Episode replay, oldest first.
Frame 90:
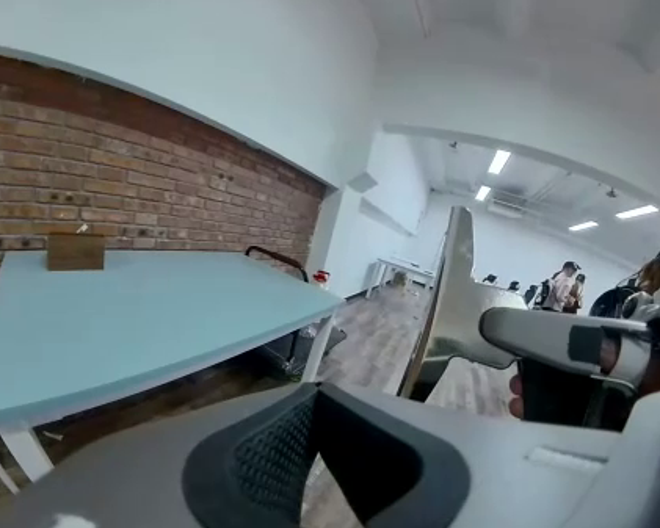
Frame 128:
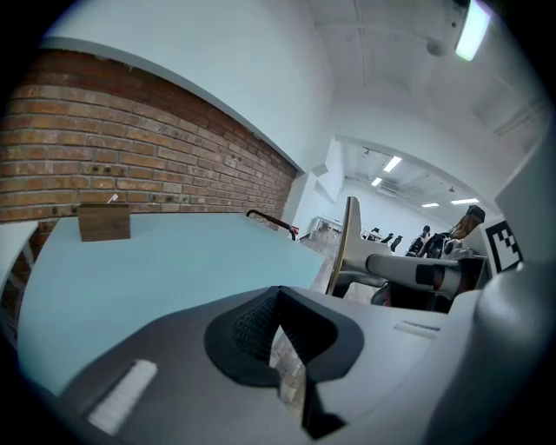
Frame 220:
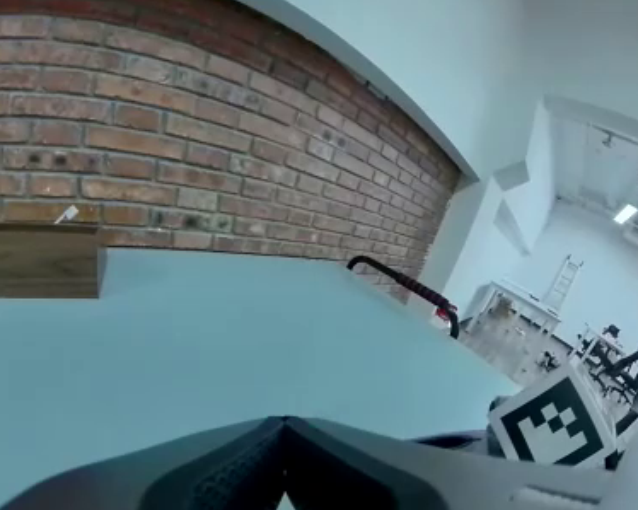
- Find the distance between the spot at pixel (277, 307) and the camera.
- 1.7 feet
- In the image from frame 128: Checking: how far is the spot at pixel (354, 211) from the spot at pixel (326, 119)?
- 7.0 feet
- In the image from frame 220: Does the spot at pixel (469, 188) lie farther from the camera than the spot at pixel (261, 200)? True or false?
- true
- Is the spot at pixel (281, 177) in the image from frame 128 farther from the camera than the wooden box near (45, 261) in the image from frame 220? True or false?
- true
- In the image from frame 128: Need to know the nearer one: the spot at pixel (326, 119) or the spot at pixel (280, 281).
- the spot at pixel (280, 281)
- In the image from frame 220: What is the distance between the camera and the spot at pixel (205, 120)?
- 1.9 feet
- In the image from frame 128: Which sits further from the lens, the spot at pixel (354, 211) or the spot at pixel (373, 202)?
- the spot at pixel (373, 202)
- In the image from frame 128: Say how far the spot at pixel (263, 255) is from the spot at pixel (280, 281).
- 0.6 feet
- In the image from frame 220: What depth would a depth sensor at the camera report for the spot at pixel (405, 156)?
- 3.6 feet
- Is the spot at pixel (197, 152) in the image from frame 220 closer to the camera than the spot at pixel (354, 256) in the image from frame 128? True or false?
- false
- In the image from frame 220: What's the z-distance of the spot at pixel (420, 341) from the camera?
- 2.0 feet
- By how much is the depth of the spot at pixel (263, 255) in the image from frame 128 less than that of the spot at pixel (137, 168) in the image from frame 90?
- 0.6 feet
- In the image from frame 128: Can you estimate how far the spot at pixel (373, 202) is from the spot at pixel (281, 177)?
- 18.6 feet
